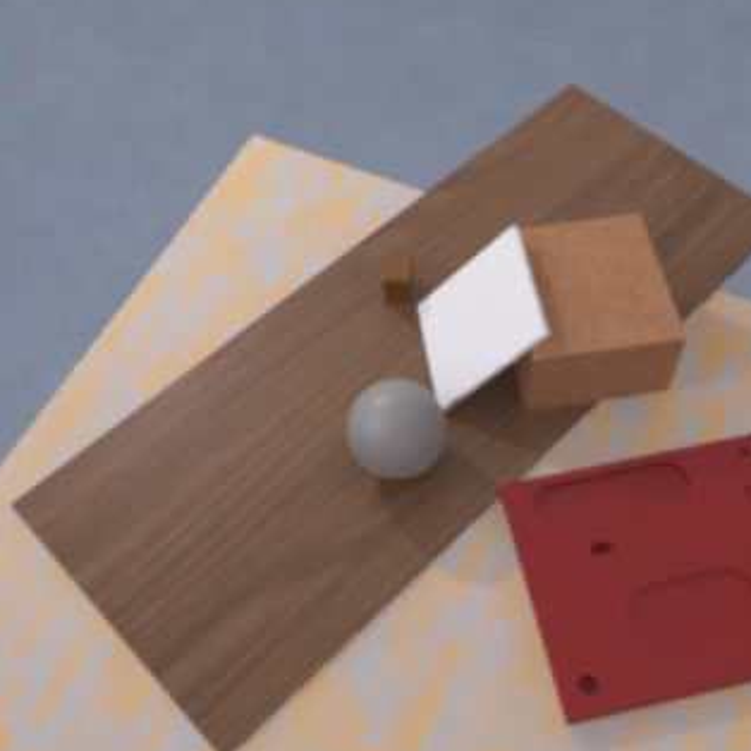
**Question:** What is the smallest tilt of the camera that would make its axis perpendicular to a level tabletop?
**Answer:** About 32 deg.

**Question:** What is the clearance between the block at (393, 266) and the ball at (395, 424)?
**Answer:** About 9.5 cm.

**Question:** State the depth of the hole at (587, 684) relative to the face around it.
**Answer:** About 0.7 cm.

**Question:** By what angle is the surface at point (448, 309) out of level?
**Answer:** About 49 deg.

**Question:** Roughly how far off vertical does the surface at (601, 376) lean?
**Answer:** About 0 deg.

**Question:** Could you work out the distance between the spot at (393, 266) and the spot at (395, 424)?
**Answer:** About 15.8 cm.

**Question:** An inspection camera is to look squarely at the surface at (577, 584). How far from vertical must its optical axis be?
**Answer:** About 0 deg.

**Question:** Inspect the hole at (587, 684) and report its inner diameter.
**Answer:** About 1.2 cm.

